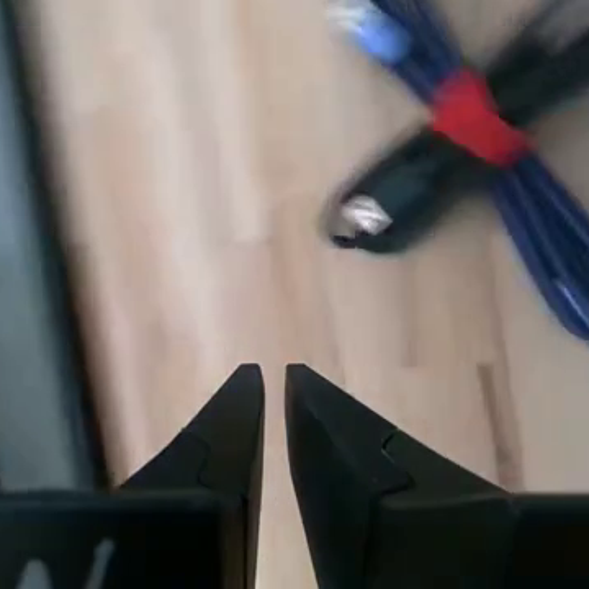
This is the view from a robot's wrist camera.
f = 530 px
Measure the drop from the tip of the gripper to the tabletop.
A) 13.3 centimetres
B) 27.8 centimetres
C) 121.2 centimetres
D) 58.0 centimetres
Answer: A)
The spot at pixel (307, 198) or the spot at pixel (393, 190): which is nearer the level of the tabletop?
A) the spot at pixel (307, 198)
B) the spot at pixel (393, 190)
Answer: A)
